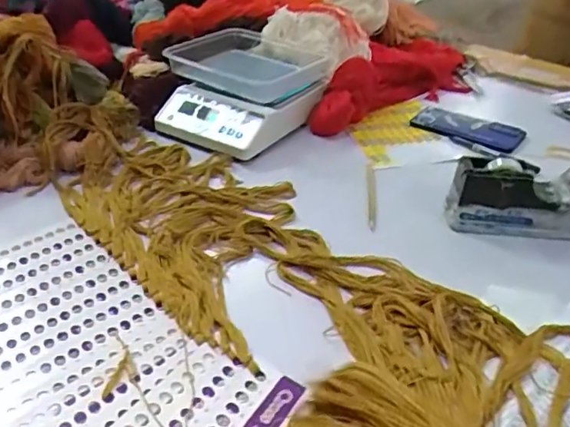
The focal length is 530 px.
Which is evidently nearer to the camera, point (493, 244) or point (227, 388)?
point (227, 388)

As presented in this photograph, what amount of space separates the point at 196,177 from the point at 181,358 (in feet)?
1.039

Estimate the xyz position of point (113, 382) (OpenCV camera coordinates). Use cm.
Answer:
(-15.1, 14.9, 45.8)

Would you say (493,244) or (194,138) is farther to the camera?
(194,138)

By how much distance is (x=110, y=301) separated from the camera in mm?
537

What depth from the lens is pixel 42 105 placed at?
2.499 feet

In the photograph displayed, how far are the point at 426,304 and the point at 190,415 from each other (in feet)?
0.818

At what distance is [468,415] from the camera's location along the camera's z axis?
0.439 metres

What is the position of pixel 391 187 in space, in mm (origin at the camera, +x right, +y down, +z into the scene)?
(141, -35, 721)

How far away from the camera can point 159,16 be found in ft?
3.542

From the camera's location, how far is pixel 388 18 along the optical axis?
3.709 feet

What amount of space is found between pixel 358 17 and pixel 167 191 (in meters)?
0.591

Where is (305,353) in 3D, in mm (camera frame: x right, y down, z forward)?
(25, 181, 686)

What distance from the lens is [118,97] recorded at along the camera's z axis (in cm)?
83.9

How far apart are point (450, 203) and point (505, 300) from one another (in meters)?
0.141

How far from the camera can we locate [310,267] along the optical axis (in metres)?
0.583

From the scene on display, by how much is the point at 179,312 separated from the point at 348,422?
0.208 metres

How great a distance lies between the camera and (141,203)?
2.283ft

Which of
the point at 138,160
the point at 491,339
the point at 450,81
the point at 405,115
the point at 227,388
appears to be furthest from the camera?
the point at 450,81

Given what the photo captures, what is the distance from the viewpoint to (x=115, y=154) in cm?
75.5

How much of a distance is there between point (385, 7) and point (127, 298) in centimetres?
83.8

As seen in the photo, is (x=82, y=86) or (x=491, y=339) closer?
(x=491, y=339)

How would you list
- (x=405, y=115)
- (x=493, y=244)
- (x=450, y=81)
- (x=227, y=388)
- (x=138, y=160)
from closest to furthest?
(x=227, y=388) < (x=493, y=244) < (x=138, y=160) < (x=405, y=115) < (x=450, y=81)
